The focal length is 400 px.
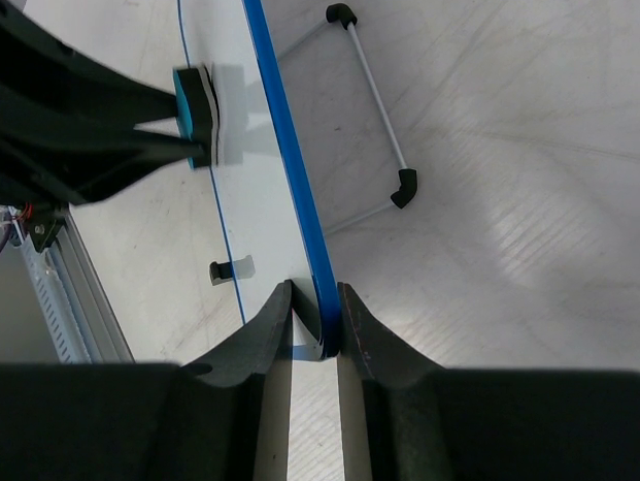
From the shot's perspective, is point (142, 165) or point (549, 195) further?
point (142, 165)

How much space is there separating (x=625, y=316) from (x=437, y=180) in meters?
0.122

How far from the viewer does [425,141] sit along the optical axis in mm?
257

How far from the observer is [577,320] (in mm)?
209

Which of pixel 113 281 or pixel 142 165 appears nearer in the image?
pixel 142 165

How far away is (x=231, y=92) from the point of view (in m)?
0.187

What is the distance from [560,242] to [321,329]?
0.541 ft

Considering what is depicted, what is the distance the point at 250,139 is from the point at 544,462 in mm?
155

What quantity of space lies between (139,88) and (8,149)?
0.273 feet

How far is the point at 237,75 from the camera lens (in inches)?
6.67

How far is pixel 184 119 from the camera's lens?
24.8 centimetres

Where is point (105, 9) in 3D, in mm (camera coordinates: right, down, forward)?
(-253, -272, 474)

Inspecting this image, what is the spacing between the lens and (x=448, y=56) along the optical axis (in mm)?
251

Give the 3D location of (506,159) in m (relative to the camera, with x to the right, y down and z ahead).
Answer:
(0.107, -0.047, 0.231)

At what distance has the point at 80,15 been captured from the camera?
50.6cm

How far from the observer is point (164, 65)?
40.8 cm

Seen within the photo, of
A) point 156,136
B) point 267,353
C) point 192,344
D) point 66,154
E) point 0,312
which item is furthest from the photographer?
point 0,312

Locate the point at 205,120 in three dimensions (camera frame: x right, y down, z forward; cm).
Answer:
(-6.6, -7.0, 23.3)

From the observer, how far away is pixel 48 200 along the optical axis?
22.5cm

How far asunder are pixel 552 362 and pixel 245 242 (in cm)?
17.9

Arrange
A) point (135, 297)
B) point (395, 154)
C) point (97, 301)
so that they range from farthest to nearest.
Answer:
point (97, 301)
point (135, 297)
point (395, 154)

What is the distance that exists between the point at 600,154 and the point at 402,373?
201 millimetres

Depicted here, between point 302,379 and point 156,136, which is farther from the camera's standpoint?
point 302,379
